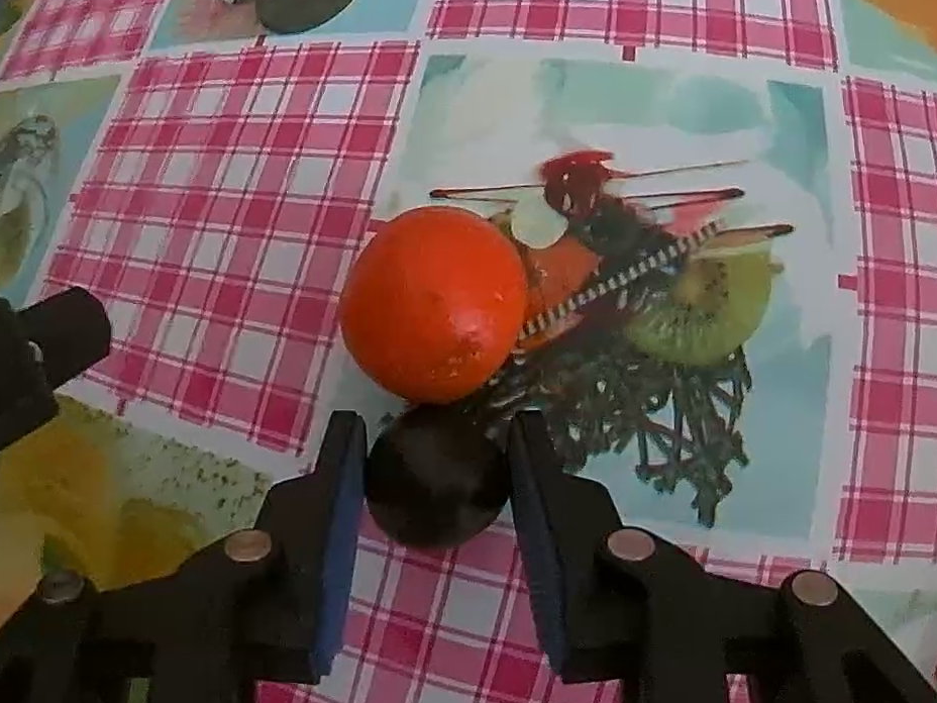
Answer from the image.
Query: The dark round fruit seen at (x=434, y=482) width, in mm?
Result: My estimate is 27 millimeters.
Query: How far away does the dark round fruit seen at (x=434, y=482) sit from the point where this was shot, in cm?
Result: Depth: 10.8 centimeters.
